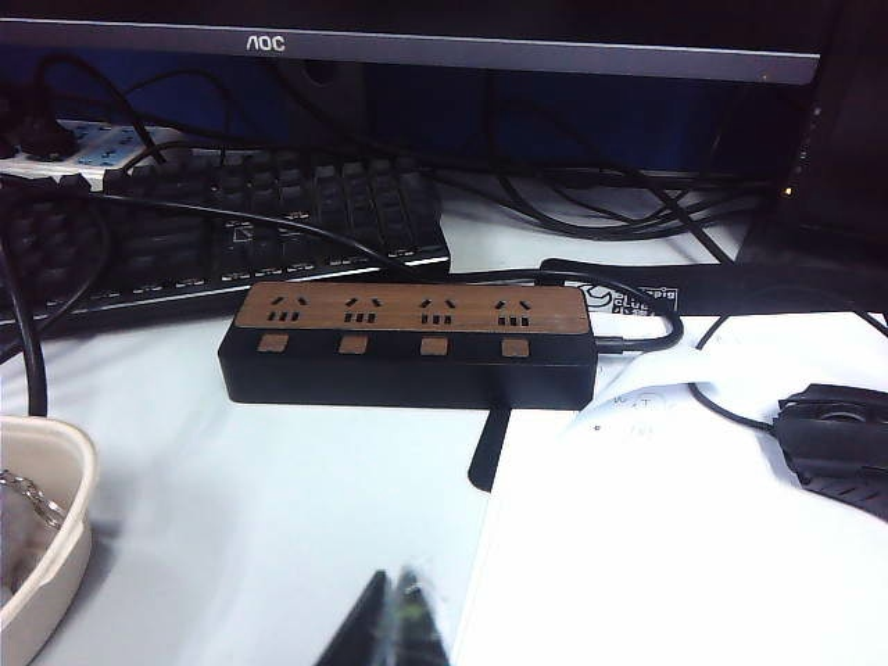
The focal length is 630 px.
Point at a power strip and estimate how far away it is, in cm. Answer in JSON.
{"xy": [410, 346], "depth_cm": 32.6}
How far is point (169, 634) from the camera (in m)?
0.241
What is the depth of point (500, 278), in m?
0.419
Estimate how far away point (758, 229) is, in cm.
45.6
